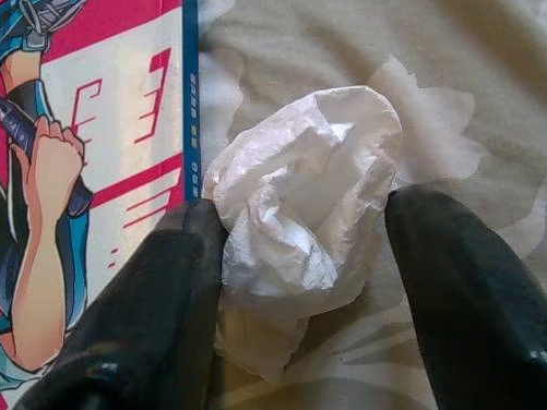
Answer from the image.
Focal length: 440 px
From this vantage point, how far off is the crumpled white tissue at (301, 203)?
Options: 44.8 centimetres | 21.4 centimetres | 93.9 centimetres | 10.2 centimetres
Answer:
10.2 centimetres
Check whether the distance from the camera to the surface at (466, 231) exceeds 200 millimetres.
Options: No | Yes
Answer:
No
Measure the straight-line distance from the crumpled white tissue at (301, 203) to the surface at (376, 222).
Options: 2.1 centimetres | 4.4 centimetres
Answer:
2.1 centimetres
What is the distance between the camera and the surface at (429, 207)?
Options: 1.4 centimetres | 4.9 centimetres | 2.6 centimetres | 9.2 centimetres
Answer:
9.2 centimetres
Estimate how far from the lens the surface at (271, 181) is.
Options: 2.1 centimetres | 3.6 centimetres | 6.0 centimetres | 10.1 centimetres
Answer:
10.1 centimetres
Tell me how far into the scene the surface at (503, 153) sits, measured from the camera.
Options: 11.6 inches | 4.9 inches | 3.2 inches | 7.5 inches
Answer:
4.9 inches
